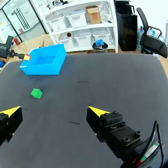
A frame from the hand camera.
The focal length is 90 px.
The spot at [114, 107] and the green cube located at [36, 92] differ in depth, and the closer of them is the spot at [114, 107].
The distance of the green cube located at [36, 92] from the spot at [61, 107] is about 0.12 metres.
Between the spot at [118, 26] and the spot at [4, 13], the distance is 4.63 metres.
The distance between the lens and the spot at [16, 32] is 2.82 metres.
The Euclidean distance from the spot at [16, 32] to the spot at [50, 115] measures 4.64 metres.
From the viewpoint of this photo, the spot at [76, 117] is 0.27 metres away.
